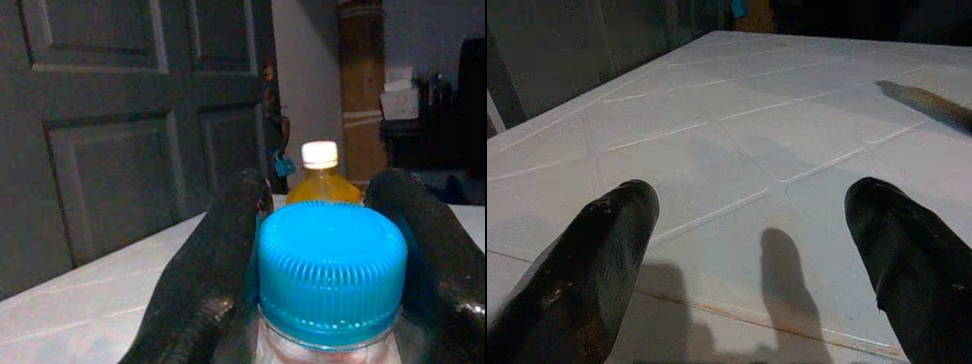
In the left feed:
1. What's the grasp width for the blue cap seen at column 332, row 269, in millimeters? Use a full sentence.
The breadth of the blue cap seen at column 332, row 269 is about 26 millimeters.
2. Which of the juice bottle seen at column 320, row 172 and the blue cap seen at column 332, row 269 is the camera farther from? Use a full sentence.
Of the juice bottle seen at column 320, row 172 and the blue cap seen at column 332, row 269, the one farther from the camera is the juice bottle.
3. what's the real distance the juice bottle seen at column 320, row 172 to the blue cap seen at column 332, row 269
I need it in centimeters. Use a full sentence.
The distance of the juice bottle seen at column 320, row 172 from the blue cap seen at column 332, row 269 is about 25.0 centimeters.
